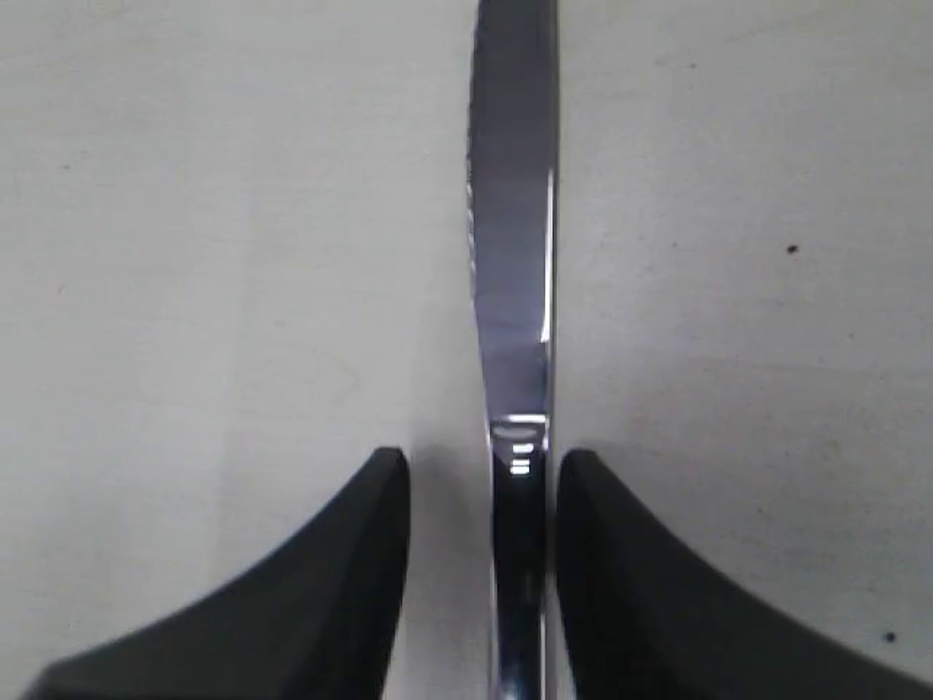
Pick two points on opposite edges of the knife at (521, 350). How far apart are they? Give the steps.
Actual span ~ 1.3 cm
Edges: (480, 350), (550, 350)
Apparent span = 550 - 480 = 70 px
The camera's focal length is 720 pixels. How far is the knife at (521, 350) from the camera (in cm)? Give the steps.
Distance from the camera = focal length * actual span / apparent span = 720 * 1.3 / 70 = 13.4 cm
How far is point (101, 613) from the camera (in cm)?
15.3
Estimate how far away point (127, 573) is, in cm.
15.2
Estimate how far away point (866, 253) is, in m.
0.12
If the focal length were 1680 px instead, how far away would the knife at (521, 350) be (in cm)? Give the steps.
Distance from the camera = focal length * actual span / apparent span = 1680 * 1.3 / 70 = 31.2 cm
